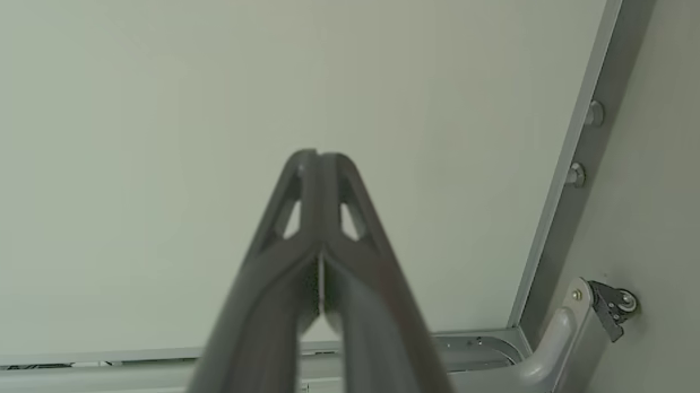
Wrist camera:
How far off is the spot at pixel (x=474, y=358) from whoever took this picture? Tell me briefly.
38.4 inches from the camera.
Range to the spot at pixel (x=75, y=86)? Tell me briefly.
Somewhere near 24.0 inches.
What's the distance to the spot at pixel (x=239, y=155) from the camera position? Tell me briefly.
28.1 inches from the camera.
